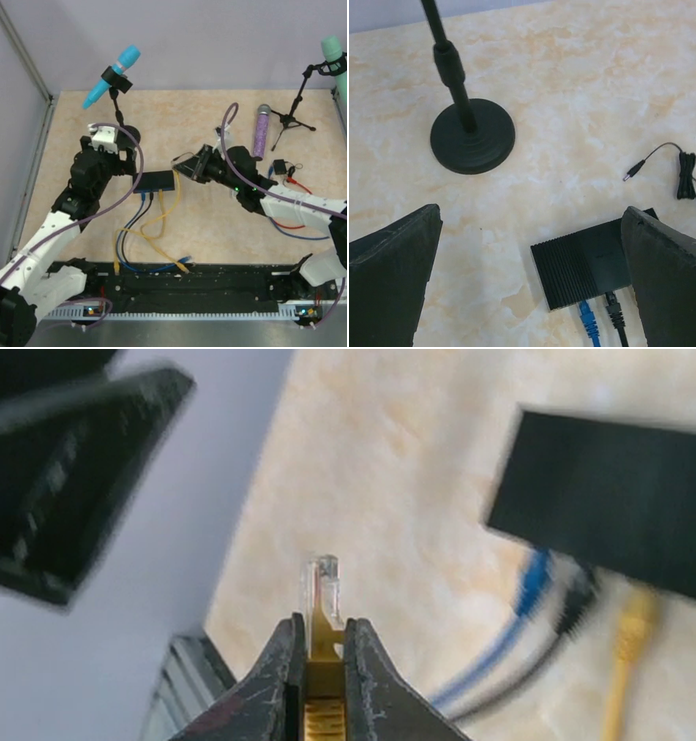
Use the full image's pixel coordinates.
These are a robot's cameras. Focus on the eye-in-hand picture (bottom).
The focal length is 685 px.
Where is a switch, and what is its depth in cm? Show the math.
Location: (658, 511)
Edge pixels: (632, 579), (682, 431)
Span in pixels = sqrt((682 - 632)^2 + (579 - 431)^2) = 156 px
Real span: about 6.2 cm
Depth = focal length * real span / span in pixels = 685 * 6.2 / 156 = 27.2 cm
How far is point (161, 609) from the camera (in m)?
0.74
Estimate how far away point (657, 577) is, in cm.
26.6
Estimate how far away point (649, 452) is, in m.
0.28
